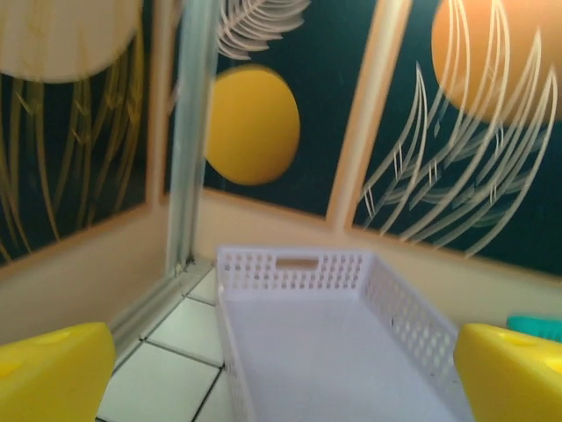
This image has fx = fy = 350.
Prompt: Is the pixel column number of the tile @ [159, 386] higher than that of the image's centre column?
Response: no

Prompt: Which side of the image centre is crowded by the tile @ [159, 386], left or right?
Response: left

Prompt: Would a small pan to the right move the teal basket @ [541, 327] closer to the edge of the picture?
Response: no

